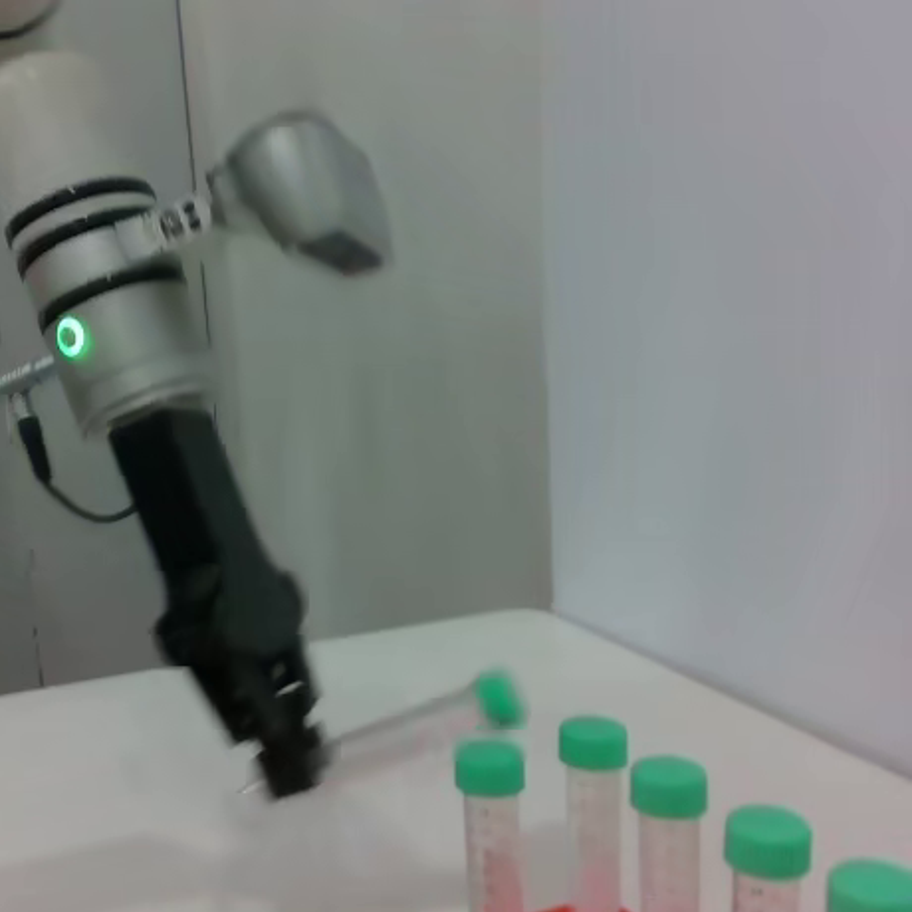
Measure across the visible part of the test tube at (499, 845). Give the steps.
Physical size ≈ 1.8 cm
Endpoints: (466, 845), (520, 845)
Size in pixels = 520 - 466 = 54 px
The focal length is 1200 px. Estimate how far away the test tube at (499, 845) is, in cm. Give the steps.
Distance from the camera = focal length × physical size / size in pixels = 1200 × 1.8 / 54 = 40.0 cm
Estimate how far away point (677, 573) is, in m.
0.90
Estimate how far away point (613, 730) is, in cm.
42.3
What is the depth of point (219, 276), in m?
2.10
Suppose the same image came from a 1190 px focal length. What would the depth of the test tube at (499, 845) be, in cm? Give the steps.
Distance from the camera = focal length × physical size / size in pixels = 1190 × 1.8 / 54 = 39.7 cm
